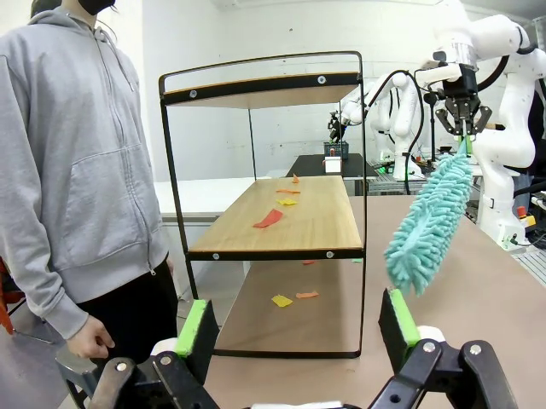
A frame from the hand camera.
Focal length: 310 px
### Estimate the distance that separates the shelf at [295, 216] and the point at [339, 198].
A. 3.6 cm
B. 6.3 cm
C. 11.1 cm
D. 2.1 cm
C

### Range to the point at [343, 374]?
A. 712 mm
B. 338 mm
B

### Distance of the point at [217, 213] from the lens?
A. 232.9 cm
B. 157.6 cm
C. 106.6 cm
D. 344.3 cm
C

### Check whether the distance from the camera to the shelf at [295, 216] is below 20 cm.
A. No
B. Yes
A

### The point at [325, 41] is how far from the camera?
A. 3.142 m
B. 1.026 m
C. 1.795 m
A

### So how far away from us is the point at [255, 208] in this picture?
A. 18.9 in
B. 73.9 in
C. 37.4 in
A

